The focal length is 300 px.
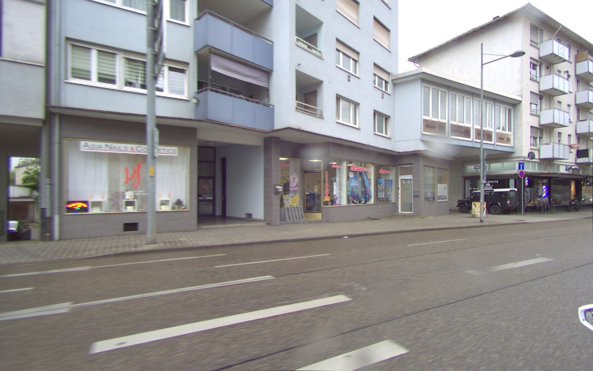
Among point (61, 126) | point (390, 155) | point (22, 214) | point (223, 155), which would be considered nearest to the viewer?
point (61, 126)

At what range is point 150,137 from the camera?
361 inches

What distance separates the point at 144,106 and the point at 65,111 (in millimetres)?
2300

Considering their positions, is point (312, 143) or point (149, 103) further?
point (312, 143)

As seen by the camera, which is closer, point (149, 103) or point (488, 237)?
point (149, 103)

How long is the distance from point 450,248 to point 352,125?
33.0ft

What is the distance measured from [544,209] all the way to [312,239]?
25048 mm

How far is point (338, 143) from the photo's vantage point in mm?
15728

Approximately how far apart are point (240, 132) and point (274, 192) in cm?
295

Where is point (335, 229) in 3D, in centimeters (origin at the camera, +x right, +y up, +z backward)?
(148, -162, -1236)

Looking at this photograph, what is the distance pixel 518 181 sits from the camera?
2488 centimetres

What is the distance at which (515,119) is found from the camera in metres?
25.2

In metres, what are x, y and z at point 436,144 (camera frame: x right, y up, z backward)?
(10.07, 3.00, -22.16)

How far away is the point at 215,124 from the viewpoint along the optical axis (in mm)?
11867

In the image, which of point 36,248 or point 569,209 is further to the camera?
point 569,209

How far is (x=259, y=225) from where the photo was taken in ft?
41.0

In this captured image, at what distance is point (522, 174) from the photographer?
24879mm

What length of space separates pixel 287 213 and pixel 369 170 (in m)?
6.45

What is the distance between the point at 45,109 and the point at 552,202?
123ft

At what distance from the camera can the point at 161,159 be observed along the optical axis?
11561mm

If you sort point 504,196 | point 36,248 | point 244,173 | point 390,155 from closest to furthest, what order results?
point 36,248, point 244,173, point 390,155, point 504,196

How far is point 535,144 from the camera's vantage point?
26661mm

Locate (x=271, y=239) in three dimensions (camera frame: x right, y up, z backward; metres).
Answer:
(-0.95, -1.72, -10.46)
